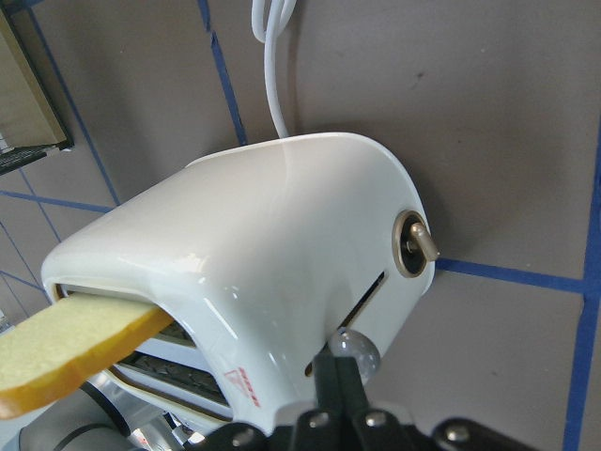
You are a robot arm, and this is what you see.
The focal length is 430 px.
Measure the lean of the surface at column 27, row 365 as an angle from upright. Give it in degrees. 6 deg
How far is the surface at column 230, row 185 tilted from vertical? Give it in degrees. 2 deg
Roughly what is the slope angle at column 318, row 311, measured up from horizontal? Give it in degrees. 87 deg
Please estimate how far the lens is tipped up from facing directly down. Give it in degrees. 49 deg
